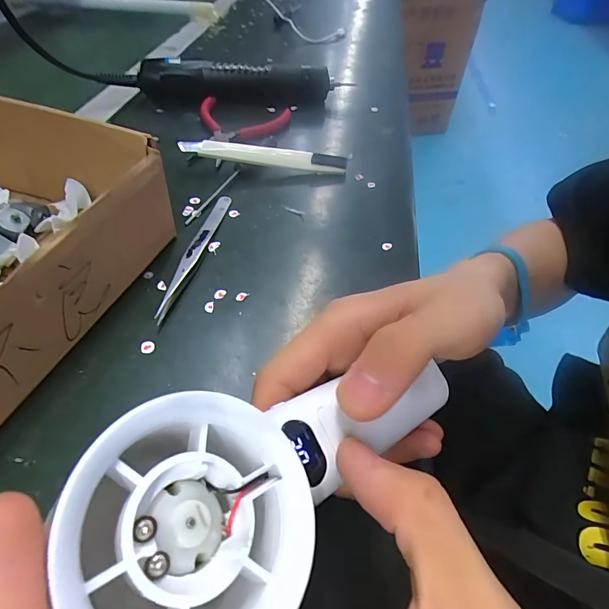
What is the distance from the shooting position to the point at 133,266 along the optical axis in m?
0.237

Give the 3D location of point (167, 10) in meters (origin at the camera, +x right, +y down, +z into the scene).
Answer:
(-0.218, -0.471, 0.609)

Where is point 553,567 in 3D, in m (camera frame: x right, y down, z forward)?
(0.170, 0.180, 0.261)

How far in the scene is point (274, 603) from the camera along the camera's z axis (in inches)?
3.47

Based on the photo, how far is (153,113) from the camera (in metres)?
0.399

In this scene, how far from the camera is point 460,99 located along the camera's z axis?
1781 mm

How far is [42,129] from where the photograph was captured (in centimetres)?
24.9

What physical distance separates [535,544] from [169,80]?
0.510m

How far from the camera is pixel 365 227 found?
294mm

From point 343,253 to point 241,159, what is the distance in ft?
0.405

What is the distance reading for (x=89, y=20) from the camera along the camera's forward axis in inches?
26.10

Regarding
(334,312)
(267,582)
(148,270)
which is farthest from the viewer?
(148,270)

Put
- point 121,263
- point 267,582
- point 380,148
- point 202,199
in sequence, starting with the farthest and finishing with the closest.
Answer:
point 380,148 → point 202,199 → point 121,263 → point 267,582

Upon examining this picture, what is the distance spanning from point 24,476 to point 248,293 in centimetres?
14.3

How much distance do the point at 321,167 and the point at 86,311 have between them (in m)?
0.220

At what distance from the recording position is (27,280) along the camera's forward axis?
0.544 ft

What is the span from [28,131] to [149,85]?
17.7 centimetres

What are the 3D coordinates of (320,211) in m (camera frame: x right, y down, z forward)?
(0.013, -0.074, 0.304)

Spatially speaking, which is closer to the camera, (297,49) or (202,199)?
(202,199)

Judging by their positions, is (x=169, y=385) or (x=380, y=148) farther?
(x=380, y=148)

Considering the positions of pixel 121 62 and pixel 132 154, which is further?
pixel 121 62

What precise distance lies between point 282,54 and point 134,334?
0.509 m

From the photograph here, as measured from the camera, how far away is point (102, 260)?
0.208 m
